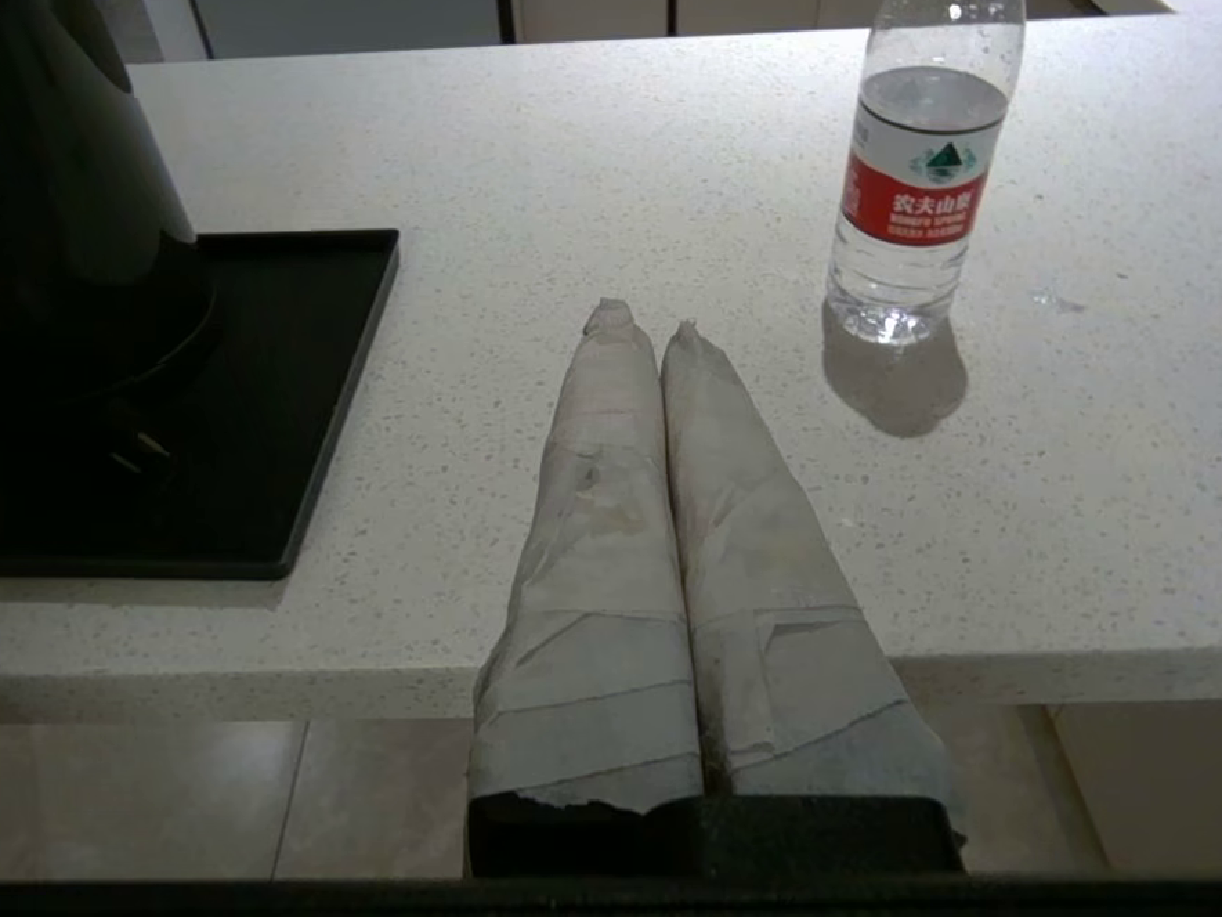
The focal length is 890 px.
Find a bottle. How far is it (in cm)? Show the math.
Pixel: (947, 29)
Edge pixels: (855, 113), (995, 143)
Size in the image = √((995 - 855)² + (143 - 113)²) = 143 px
True size ≈ 5.8 cm
Depth = focal length × true size / size in the image = 890 × 5.8 / 143 = 36.1 cm
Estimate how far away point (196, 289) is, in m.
0.449
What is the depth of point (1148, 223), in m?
0.494
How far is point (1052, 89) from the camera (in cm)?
60.7
